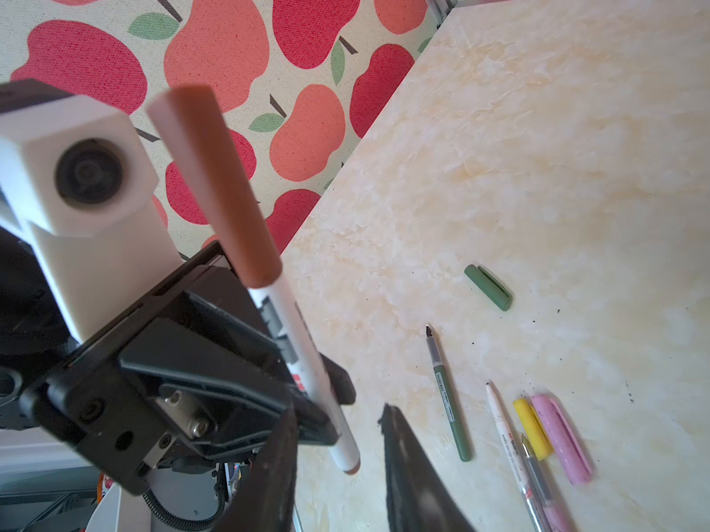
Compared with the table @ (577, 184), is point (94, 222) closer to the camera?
yes
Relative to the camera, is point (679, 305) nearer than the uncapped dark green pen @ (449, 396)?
yes
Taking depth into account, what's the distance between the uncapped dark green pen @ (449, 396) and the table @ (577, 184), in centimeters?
about 24 centimeters
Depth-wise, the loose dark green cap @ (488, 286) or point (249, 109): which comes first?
the loose dark green cap @ (488, 286)
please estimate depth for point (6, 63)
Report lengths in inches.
about 14 inches
